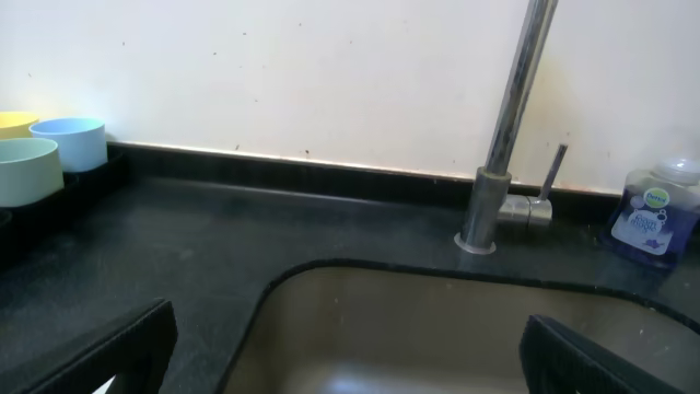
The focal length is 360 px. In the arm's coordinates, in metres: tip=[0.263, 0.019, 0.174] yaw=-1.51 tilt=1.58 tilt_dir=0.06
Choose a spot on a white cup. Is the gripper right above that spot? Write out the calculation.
White cup: at (28, 175)
Spot straight below the gripper: below the picture
Offset right in the picture ≈ -0.323 m
Offset up in the picture ≈ 0.248 m
Picture right, in the arm's axes = (cos(yaw), sin(yaw)) = (cos(-1.51), sin(-1.51)) = (0.061, -0.998)
Picture up, in the arm's axes = (-sin(yaw), cos(yaw)) = (0.998, 0.061)
Move = offset right * picture right + offset up * picture up = -0.323 * (0.061, -0.998) + 0.248 * (0.998, 0.061) = (0.228, 0.337) m
Goal = tip + move = (0.263, 0.019) + (0.228, 0.337) = (0.491, 0.356) m
Distance to move = sqrt(0.228^2 + 0.337^2) = 0.407 m
Lined up (within 0.02 m)? 0.407 >= 0.02, so no
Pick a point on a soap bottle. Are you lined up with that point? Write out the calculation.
Soap bottle: at (654, 213)
Spot straight below the gripper: below the picture
Offset right in the picture ≈ 0.328 m
Offset up in the picture ≈ 0.263 m
Picture right, in the arm's axes = (cos(yaw), sin(yaw)) = (cos(-1.51), sin(-1.51)) = (0.061, -0.998)
Picture up, in the arm's axes = (-sin(yaw), cos(yaw)) = (0.998, 0.061)
Move = offset right * picture right + offset up * picture up = 0.328 * (0.061, -0.998) + 0.263 * (0.998, 0.061) = (0.282, -0.311) m
Goal = tip + move = (0.263, 0.019) + (0.282, -0.311) = (0.545, -0.292) m
Distance to move = sqrt(0.282^2 + (-0.311)^2) = 0.420 m
Lined up (within 0.02 m)? 0.420 >= 0.02, so no
